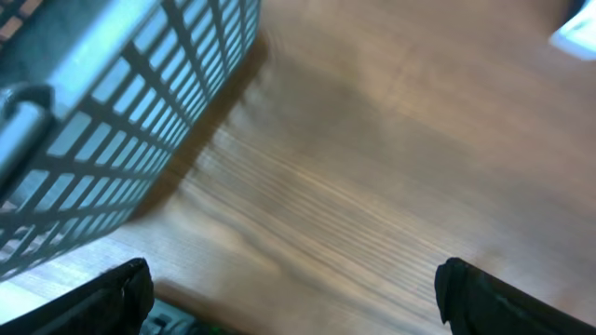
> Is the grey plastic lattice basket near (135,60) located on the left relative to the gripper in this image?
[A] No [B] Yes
B
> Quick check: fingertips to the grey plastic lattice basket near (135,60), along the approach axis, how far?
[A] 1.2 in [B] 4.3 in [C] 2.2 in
B
